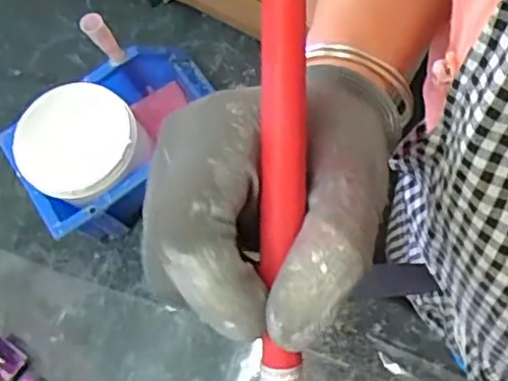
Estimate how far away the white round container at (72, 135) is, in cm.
53.2
